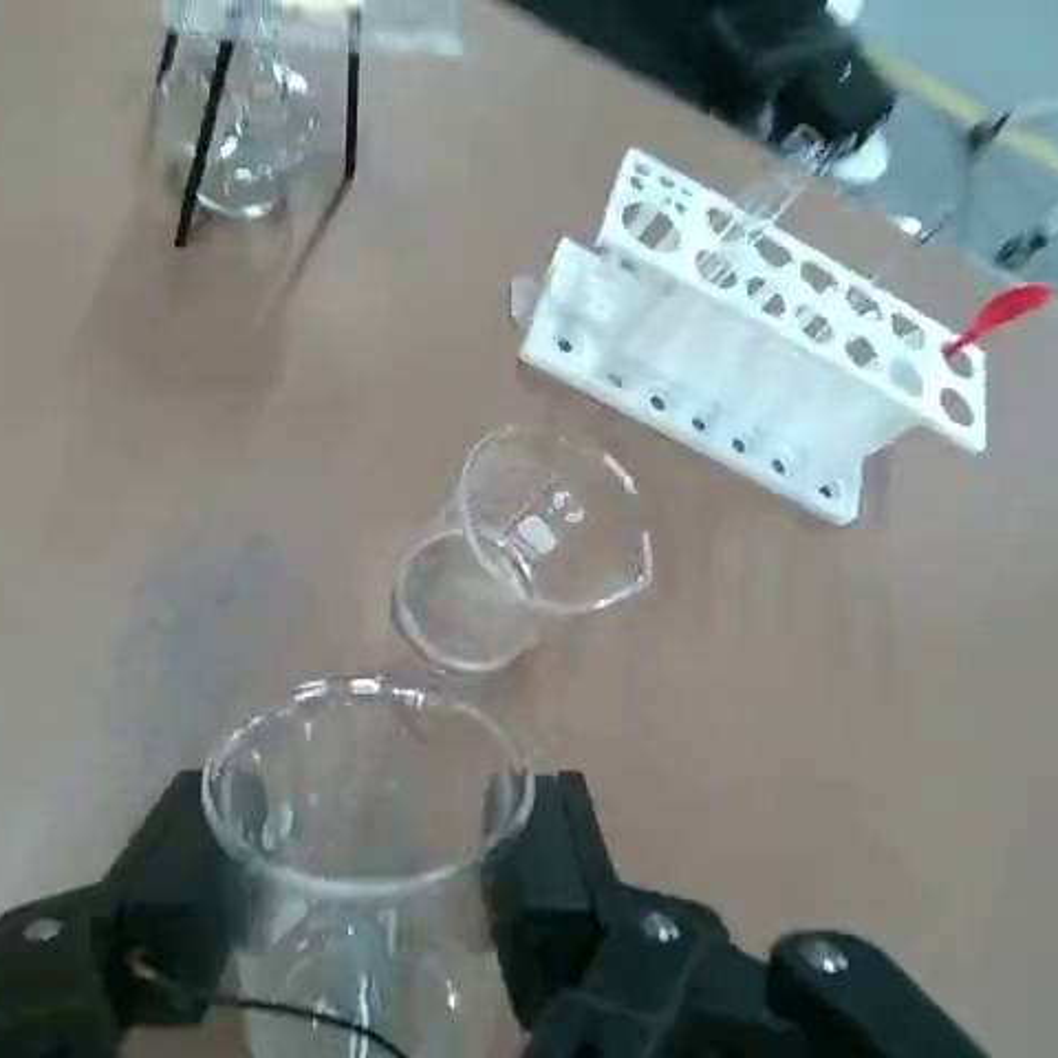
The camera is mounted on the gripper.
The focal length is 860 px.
[INFO] point-to-point distance the rack @ x=750, y=364–the graduated cylinder @ x=525, y=556: 17 centimetres
[INFO] the rack width: 12 centimetres
[INFO] longest side of the rack: 22 centimetres
[INFO] the graduated cylinder z-depth: 41 centimetres
